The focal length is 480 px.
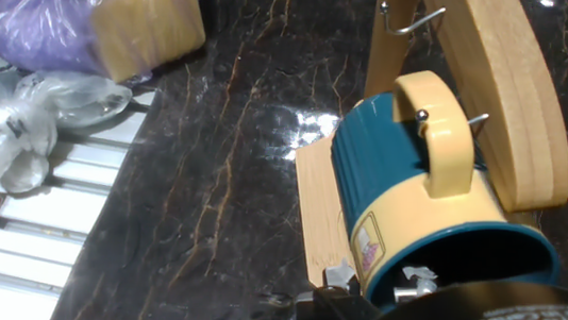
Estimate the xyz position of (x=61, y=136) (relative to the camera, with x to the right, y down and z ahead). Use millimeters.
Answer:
(-200, -21, 438)

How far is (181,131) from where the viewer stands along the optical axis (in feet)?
1.423

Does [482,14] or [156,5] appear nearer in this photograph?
[482,14]

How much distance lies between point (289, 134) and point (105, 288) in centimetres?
19.3

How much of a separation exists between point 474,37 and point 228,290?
25.0 cm

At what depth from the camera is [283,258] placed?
0.364 m

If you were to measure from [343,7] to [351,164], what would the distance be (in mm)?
314

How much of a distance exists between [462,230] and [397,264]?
0.036 m

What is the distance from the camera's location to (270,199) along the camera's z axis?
0.392m

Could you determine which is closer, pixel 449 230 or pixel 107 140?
pixel 449 230

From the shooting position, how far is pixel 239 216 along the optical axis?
1.264 feet

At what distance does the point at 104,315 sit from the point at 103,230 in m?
0.069

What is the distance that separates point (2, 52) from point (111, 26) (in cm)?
9.9

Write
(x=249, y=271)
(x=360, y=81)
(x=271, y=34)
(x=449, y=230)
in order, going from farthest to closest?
(x=271, y=34)
(x=360, y=81)
(x=249, y=271)
(x=449, y=230)

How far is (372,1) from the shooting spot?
51.1cm

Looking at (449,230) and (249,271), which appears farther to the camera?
(249,271)

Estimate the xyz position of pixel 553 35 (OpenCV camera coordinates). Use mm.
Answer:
(265, -122, 473)

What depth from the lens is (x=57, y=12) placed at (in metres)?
0.399

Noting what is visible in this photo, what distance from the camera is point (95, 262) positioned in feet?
1.218

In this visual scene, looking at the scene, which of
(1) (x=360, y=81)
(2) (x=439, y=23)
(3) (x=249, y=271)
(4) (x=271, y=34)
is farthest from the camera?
(4) (x=271, y=34)

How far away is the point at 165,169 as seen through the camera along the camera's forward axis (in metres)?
0.413

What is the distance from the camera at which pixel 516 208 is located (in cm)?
16.9

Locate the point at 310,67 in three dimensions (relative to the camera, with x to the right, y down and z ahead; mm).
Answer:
(25, -89, 466)
